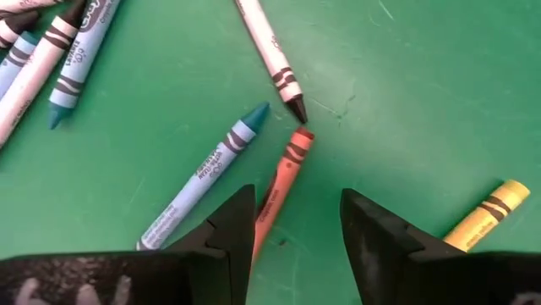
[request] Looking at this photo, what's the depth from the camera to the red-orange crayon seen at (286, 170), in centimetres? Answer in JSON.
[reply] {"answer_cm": 11.4}
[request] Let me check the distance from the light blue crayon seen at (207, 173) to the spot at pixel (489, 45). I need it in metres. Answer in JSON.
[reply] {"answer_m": 0.130}
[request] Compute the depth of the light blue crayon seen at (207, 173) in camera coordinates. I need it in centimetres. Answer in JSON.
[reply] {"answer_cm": 11.4}
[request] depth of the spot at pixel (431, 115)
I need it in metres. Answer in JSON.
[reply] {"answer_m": 0.118}
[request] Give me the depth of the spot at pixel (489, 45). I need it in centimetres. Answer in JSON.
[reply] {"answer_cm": 11.5}
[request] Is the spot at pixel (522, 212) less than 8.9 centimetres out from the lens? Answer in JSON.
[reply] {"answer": false}
